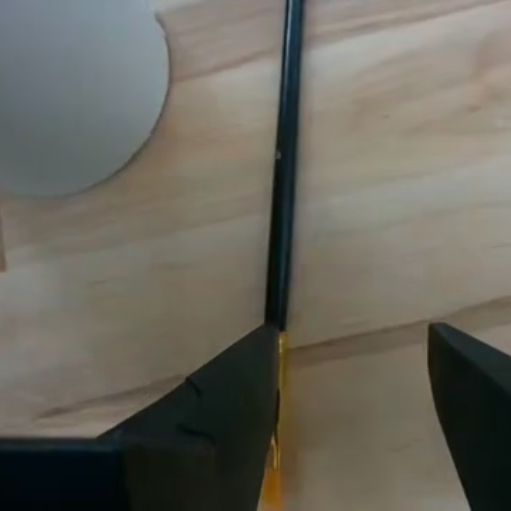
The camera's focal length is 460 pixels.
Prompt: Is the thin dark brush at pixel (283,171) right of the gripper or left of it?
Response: Left

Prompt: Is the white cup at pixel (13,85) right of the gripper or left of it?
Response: Left

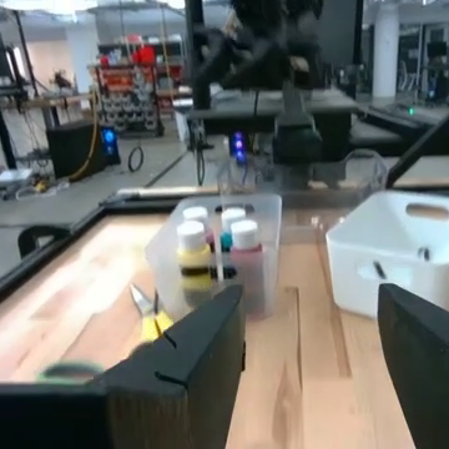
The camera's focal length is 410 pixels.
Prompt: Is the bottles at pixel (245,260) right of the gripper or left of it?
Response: Left

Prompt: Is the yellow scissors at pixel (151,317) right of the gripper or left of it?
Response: Left

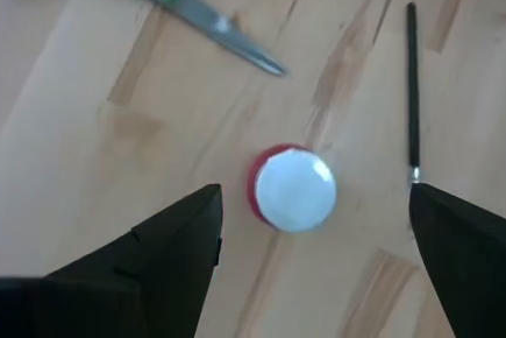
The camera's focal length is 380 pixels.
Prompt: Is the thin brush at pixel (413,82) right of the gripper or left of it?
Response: Right

